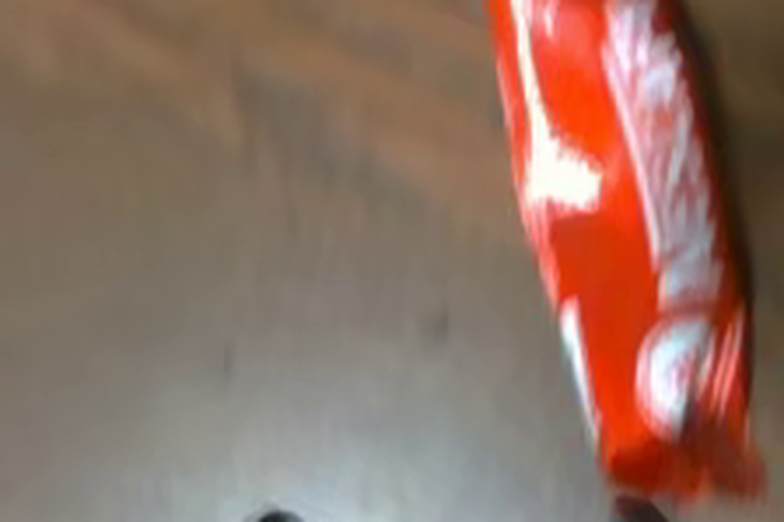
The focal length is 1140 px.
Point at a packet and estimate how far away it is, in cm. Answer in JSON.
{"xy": [614, 162], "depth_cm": 17.3}
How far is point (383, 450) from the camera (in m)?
0.190
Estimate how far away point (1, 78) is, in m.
0.209
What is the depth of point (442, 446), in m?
0.188
